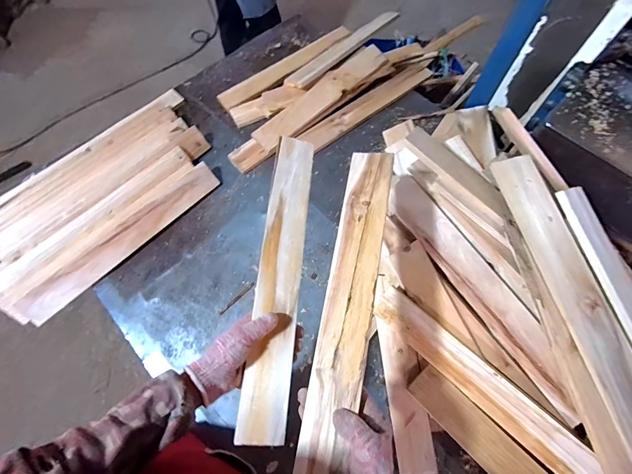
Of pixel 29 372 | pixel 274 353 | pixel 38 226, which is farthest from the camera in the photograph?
pixel 29 372

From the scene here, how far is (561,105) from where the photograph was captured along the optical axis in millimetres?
610

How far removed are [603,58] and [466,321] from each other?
59.6 cm

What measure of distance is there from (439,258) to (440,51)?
40.73 inches

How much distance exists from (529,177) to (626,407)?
14.96 inches

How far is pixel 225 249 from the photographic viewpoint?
787 millimetres

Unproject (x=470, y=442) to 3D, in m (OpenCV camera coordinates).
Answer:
(0.271, 0.361, 0.577)

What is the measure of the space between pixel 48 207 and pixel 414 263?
0.83 metres

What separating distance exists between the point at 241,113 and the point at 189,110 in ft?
0.52

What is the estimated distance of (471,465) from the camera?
60.2 cm

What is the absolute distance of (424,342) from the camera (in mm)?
623

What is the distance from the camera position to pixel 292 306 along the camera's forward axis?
52.1 cm

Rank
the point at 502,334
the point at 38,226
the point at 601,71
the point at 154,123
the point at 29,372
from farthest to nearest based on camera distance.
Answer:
the point at 29,372, the point at 154,123, the point at 38,226, the point at 601,71, the point at 502,334

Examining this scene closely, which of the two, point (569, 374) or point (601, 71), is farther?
point (601, 71)

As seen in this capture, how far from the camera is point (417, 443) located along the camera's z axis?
598 millimetres

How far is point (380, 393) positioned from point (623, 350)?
394 mm

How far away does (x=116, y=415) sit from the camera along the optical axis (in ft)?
1.28

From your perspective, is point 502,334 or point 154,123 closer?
point 502,334

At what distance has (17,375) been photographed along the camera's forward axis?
1290 mm

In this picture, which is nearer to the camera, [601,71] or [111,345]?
[601,71]

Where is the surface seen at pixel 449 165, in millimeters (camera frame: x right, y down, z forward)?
(258, -138, 636)

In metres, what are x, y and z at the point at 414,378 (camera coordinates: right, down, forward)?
(0.187, 0.270, 0.623)

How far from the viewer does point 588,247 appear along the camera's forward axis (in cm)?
54.3
